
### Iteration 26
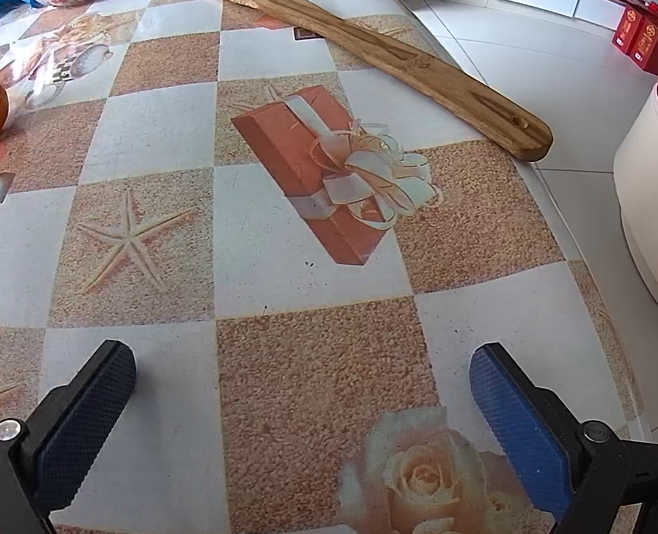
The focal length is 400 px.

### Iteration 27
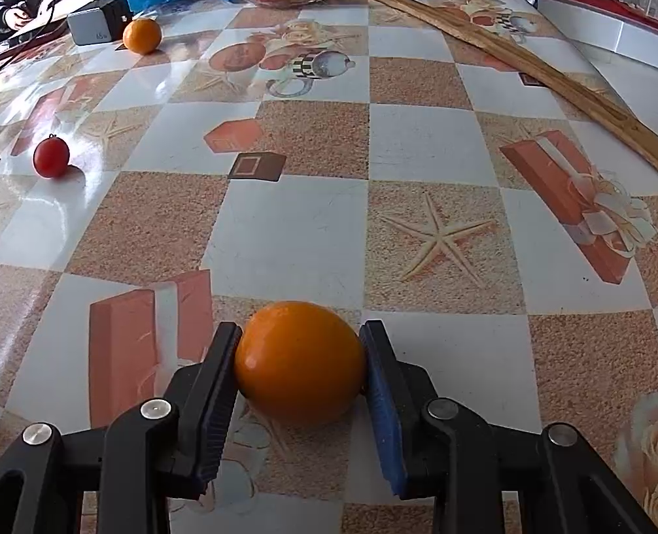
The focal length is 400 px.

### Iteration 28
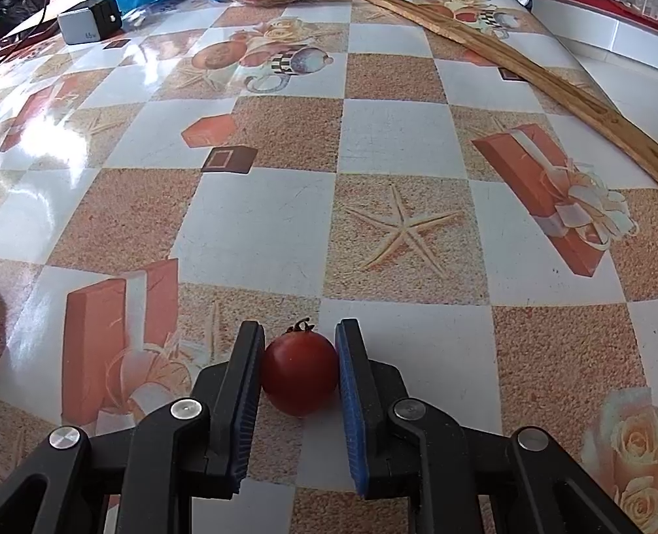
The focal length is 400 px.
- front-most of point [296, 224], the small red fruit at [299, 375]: small red fruit at [299, 375]
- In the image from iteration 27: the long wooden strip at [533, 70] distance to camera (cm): 22.5
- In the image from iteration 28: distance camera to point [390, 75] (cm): 23.3
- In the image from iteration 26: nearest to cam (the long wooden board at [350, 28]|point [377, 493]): point [377, 493]
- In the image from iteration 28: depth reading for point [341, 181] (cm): 17.6
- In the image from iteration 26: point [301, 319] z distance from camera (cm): 12.3
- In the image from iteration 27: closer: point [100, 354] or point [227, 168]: point [100, 354]
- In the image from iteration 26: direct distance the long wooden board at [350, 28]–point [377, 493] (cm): 22.2
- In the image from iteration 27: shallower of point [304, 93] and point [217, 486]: point [217, 486]
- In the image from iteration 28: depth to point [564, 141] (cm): 19.1
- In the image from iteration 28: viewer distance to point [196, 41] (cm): 28.1
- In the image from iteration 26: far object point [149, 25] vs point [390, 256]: point [149, 25]
